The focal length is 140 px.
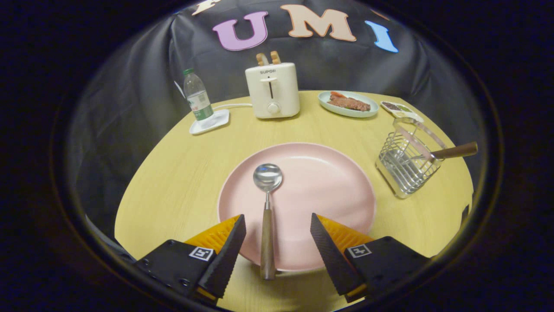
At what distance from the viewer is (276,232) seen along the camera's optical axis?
15.7 centimetres

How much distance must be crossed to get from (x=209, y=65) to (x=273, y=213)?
33.11 inches

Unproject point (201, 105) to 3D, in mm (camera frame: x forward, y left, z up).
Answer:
(345, 234, 191)

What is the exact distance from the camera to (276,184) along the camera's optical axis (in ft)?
0.683

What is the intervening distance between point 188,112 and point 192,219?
84.7 centimetres

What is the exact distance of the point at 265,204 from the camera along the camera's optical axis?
17.0 centimetres

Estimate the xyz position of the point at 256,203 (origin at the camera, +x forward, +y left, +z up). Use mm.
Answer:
(191, 33, -68)

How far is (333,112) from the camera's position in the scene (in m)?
0.384

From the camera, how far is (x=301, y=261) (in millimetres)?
117

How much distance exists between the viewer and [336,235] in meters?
0.094

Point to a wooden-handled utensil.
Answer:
[454,151]

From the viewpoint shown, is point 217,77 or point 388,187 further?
point 217,77

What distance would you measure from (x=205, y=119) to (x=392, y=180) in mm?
497

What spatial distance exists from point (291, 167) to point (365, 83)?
2.363ft

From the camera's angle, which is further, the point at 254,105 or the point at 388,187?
the point at 254,105

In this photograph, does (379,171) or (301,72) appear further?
(301,72)

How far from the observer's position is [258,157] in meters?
0.235

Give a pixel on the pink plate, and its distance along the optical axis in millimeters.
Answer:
(329, 190), 192 millimeters

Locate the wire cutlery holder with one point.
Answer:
(404, 162)

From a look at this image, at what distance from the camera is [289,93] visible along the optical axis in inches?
12.33

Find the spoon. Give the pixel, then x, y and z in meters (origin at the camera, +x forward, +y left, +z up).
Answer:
(267, 208), at (0.164, 0.015, -0.065)
